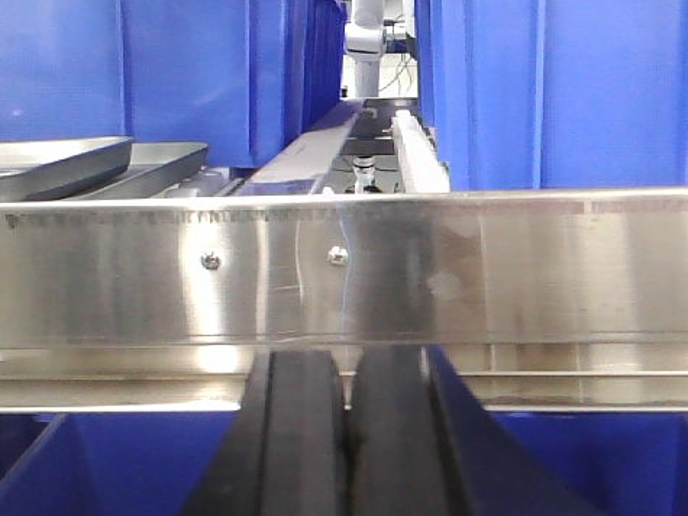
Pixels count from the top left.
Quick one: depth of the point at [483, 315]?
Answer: 0.296 m.
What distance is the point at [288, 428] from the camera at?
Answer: 0.092 m.
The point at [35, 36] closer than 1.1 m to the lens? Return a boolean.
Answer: True
